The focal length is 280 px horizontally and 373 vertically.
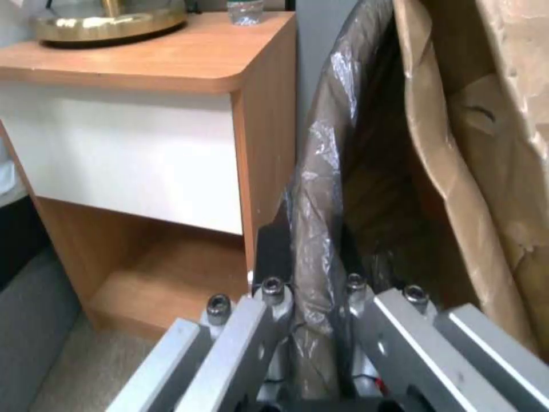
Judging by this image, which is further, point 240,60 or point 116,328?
point 116,328

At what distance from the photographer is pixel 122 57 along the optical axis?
0.33 m

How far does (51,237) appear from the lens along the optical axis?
1.613ft

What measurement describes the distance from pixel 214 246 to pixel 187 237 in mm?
78

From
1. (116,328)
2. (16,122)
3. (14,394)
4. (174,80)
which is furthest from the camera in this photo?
(116,328)

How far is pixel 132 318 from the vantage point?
21.74 inches

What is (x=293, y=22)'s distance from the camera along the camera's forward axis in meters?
0.49

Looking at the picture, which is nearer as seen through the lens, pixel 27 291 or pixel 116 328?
pixel 27 291

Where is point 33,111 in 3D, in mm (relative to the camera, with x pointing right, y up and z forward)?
(-320, 100, 370)

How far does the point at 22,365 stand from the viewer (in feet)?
1.60

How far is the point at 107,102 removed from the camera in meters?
0.33

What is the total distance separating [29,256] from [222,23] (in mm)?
448

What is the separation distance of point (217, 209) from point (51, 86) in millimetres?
233

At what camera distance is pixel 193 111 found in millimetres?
303

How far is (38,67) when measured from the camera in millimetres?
313

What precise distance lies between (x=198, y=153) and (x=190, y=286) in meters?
0.33

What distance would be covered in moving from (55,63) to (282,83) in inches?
11.73

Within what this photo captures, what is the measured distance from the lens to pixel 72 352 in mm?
570

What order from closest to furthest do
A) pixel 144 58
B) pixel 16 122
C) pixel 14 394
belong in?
pixel 144 58, pixel 16 122, pixel 14 394

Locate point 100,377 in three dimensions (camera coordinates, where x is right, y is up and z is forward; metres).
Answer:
(-0.334, -0.242, 0.538)

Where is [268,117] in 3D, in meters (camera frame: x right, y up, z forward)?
(-0.007, 0.097, 0.391)

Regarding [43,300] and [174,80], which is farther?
[43,300]

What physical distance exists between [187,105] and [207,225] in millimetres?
123
